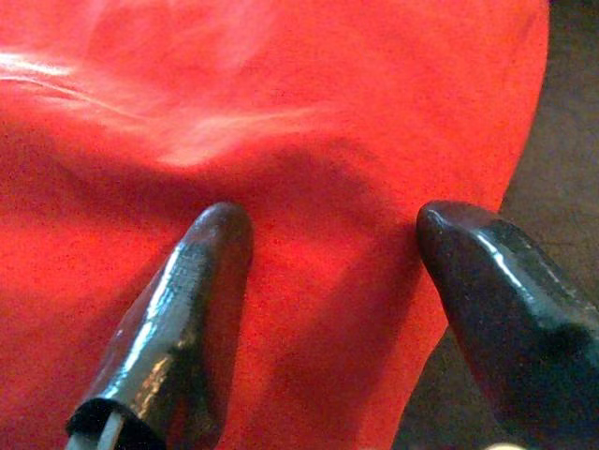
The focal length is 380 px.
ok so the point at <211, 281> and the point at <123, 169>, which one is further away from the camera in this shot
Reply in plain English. The point at <123, 169> is farther.
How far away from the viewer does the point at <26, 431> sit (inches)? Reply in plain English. 3.1 inches from the camera.
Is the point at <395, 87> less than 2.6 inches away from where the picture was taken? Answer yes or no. No.
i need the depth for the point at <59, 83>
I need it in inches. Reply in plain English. Approximately 4.9 inches.
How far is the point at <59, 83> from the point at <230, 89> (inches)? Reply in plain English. 2.3 inches
